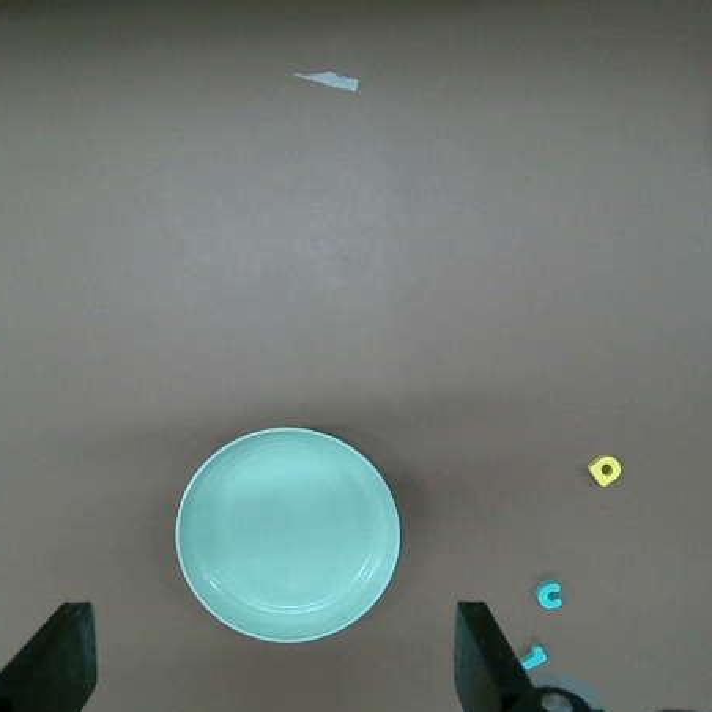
Question: Estimate depth: the green plate near [287, 515].
(1) 97 in
(2) 205 in
(3) 46 in
(4) 22 in
Answer: (4) 22 in

